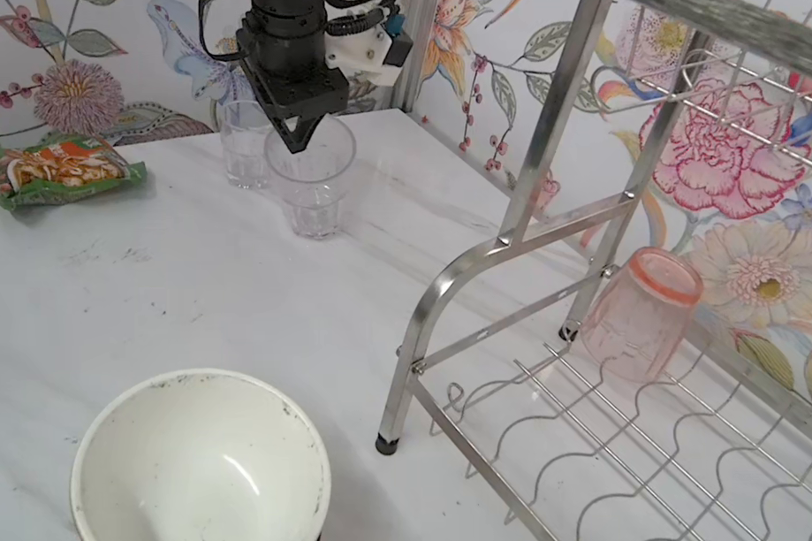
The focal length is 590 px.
Which direction, as seen by the camera, would carry the pink tumbler toward the green-orange snack packet at (56, 170) rather than away from it: right or left? left
To tow the green-orange snack packet at (56, 170) toward the nearer side edge of the picture, do you pull it right? no
Would you need to add to the pink tumbler's x-coordinate to reach the centre's x? no
